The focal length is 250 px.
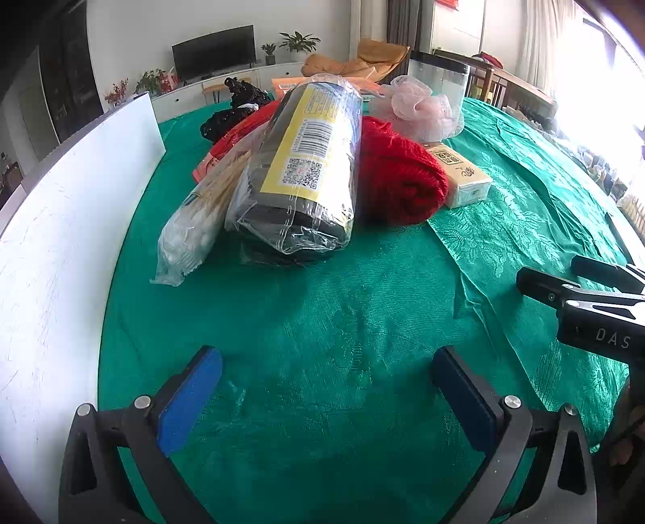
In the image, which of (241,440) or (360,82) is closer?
(241,440)

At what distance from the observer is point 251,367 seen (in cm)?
10.8

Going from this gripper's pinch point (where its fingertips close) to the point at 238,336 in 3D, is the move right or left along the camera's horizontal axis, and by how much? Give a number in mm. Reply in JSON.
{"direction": "left", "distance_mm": 44}

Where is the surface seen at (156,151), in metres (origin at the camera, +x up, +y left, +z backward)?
(0.161, 0.218, -0.232)

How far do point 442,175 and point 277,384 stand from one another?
0.14 meters

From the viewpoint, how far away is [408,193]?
5.02 inches

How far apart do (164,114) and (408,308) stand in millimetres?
2959

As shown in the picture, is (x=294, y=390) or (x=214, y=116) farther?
(x=214, y=116)

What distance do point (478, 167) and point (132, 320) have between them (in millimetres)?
351

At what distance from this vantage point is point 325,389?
0.10 metres

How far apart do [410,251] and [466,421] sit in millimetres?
106

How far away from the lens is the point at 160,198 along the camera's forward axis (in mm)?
193

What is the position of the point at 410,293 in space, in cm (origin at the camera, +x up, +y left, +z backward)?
(-0.9, -4.6, -13.2)

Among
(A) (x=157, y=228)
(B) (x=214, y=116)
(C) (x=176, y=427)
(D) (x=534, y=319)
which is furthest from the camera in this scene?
(B) (x=214, y=116)

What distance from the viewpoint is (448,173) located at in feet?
0.55

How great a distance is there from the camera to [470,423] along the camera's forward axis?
0.07 metres

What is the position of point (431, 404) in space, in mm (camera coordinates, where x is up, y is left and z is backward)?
(-59, -48, -96)

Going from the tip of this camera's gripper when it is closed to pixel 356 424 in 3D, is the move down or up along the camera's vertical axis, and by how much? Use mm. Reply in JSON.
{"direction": "down", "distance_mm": 28}

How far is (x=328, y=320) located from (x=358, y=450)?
2.55 inches

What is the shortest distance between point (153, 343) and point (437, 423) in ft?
0.50

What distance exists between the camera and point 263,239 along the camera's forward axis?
9.3 cm

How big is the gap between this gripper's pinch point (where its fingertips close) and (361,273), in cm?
4.3

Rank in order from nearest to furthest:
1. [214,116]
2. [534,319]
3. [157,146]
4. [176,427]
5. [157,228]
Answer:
[176,427], [534,319], [157,228], [214,116], [157,146]

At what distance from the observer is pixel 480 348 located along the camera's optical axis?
111 millimetres

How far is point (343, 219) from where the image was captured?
0.10 metres

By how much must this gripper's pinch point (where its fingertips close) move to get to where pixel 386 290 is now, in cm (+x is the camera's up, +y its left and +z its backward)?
(2.8, -3.3, -0.3)
